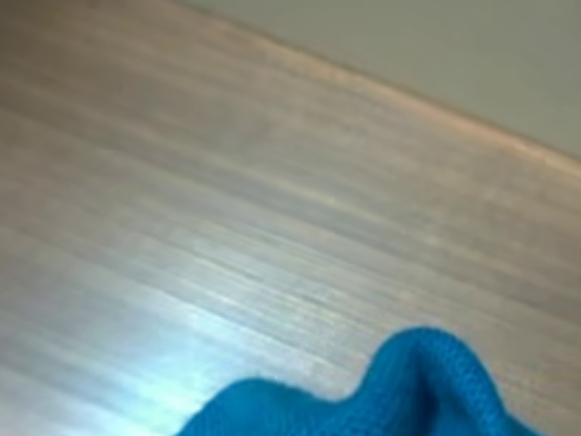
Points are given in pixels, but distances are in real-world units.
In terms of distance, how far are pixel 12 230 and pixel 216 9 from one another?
0.202m

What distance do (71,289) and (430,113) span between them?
244 mm

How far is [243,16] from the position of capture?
0.513 m

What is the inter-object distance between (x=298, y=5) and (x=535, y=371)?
0.876 ft

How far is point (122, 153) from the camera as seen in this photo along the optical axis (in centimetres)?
48.3

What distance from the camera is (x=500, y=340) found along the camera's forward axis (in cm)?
37.6

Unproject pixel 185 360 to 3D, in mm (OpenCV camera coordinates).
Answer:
(-56, 78, 401)

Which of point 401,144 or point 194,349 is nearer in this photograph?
point 194,349

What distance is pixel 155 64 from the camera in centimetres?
51.8

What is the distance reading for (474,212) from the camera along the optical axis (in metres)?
0.420

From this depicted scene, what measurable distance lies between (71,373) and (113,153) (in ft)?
0.483

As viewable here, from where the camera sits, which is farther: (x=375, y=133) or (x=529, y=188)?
(x=375, y=133)

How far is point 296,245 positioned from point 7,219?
180 millimetres

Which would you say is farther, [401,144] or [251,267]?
[401,144]

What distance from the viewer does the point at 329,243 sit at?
42.5 centimetres

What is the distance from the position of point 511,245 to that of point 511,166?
2.21 inches

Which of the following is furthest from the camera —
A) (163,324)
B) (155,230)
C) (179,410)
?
(155,230)

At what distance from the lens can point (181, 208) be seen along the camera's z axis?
45.4 centimetres

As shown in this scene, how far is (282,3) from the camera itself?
1.542 feet

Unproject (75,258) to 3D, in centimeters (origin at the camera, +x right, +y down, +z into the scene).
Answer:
(-12.4, 2.5, 44.6)

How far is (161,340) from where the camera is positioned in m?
0.409

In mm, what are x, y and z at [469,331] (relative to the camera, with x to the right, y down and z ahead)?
(99, 62, 382)

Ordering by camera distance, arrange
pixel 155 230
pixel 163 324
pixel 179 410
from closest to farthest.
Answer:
1. pixel 179 410
2. pixel 163 324
3. pixel 155 230
